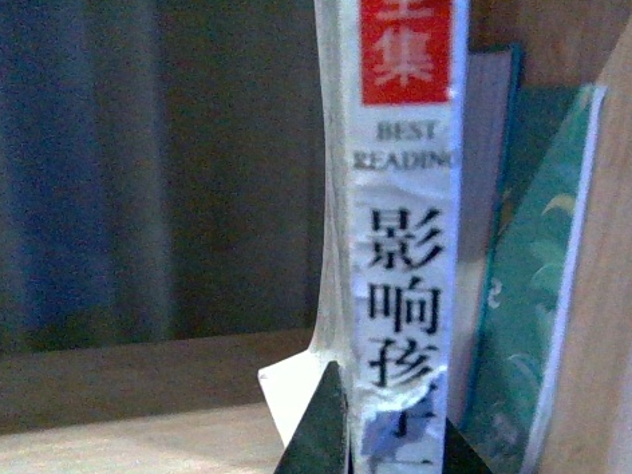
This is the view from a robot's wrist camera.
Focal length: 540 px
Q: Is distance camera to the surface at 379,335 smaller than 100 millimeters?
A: yes
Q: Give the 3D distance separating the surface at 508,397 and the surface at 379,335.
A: 279 millimeters
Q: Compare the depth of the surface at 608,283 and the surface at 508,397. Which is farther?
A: the surface at 508,397
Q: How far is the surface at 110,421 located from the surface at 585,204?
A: 330 millimeters
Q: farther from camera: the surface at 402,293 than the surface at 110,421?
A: no
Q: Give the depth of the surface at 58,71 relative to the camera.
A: 472 millimeters
